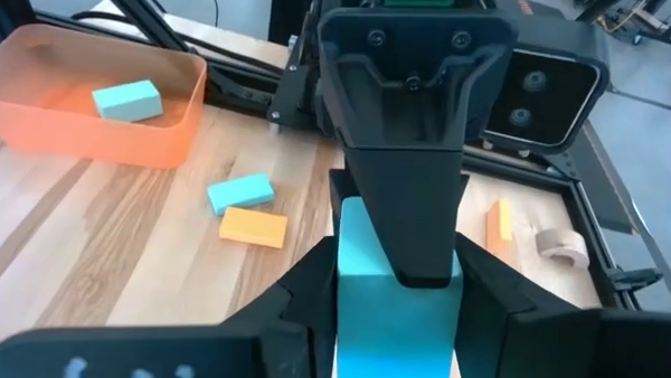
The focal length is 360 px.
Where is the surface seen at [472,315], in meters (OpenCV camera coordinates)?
(0.028, 0.026, 0.073)

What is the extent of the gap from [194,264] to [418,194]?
0.30 metres

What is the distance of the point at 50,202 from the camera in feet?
1.12

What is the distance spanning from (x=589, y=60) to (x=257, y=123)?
391mm

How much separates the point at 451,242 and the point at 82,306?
1.056 ft

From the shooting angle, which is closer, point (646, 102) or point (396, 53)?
point (396, 53)

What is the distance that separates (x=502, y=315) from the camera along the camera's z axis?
0.06m

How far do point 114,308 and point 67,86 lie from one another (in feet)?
0.94

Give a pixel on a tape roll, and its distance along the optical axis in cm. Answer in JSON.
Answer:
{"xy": [563, 246], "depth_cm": 42.0}

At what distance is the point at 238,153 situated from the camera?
433 mm

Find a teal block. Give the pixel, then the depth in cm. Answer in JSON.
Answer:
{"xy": [391, 282], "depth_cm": 8.3}

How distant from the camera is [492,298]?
0.217 feet

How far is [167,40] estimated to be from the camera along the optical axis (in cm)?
41.4

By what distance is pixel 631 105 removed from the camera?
9.123ft

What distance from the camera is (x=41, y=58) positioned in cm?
40.6

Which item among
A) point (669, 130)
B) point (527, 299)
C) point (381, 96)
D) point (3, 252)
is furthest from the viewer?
point (669, 130)

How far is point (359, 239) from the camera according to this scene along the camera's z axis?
0.09m

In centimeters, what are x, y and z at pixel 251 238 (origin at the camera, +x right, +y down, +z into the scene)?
(-8.2, 4.9, 35.7)
